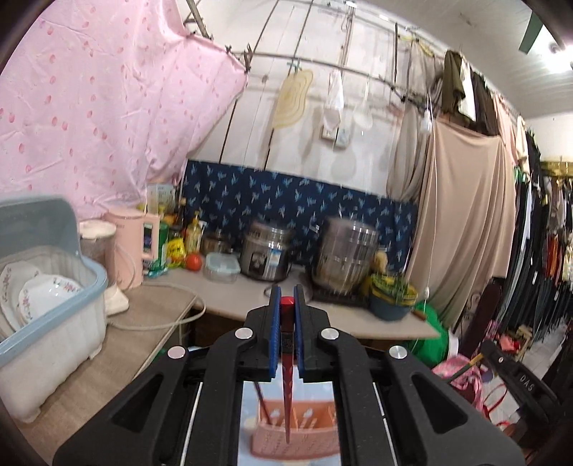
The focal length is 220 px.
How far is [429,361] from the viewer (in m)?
0.827

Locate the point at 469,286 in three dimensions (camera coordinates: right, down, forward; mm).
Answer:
(1186, 353, 1038)

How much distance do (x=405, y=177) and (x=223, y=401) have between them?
4.800ft

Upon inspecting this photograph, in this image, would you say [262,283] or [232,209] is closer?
[262,283]

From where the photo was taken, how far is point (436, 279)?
3.808 feet

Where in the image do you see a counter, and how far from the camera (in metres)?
(229, 297), 0.790 metres

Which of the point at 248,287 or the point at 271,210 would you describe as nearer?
the point at 248,287

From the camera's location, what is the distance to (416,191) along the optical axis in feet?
3.976

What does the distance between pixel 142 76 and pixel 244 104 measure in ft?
2.560

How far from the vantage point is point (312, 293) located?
37.20 inches

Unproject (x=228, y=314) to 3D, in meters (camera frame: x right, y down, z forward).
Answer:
(-0.198, 0.278, 0.688)

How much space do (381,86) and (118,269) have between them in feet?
5.896

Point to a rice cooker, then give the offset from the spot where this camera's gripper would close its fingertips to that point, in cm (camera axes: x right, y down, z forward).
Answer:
(266, 254), offset (-8.9, 6.4, 84.1)

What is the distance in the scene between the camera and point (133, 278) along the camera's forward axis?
1.877ft

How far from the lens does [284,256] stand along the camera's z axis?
1023 mm

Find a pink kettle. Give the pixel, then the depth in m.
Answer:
(132,247), 0.562 m

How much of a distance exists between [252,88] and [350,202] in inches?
37.78

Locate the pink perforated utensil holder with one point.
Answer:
[297,439]

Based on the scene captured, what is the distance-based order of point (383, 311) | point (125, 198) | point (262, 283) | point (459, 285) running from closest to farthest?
point (125, 198) < point (383, 311) < point (262, 283) < point (459, 285)

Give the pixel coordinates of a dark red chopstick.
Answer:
[261,401]

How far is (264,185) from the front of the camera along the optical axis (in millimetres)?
1203

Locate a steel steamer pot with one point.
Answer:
[345,254]

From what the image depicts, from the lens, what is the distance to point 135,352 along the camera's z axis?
1.146 ft
